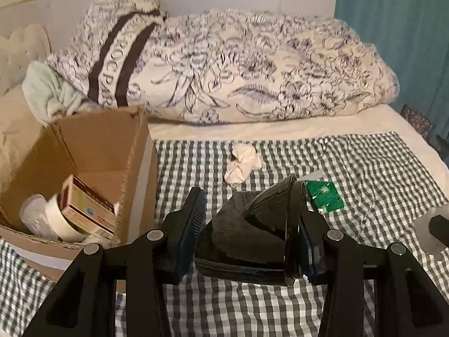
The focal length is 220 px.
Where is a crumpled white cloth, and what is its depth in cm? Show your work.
Position in the image: (241, 165)
Edges: (238, 184), (251, 144)
Size in the image = √((251 - 238)² + (184 - 144)²) = 42 px
Real size ≈ 8.4 cm
Distance = focal length × real size / size in the image = 220 × 8.4 / 42 = 44.0 cm
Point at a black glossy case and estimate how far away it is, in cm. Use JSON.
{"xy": [253, 236], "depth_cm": 9.2}
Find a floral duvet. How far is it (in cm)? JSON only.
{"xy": [234, 70], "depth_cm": 56.5}
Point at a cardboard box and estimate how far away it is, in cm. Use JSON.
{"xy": [109, 139], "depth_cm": 38.5}
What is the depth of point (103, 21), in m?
0.569
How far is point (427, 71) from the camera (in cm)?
136.7
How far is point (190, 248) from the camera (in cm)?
8.0
